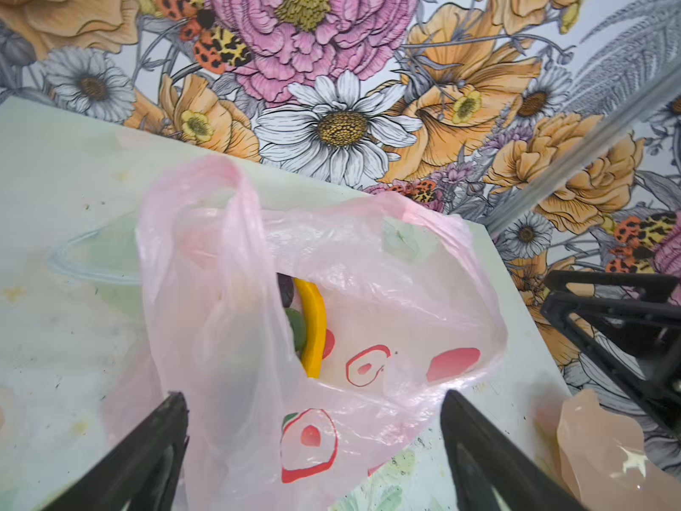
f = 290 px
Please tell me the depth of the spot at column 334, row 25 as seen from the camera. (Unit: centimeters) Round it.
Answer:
45 centimeters.
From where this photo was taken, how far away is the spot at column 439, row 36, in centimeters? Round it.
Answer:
49 centimeters.
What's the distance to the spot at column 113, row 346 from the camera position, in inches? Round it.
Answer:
13 inches.
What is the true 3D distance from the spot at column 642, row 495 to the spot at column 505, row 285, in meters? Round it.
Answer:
0.39 meters.
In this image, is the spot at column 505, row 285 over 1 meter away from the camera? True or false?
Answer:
False.
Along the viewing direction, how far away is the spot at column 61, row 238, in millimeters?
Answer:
360 millimeters.
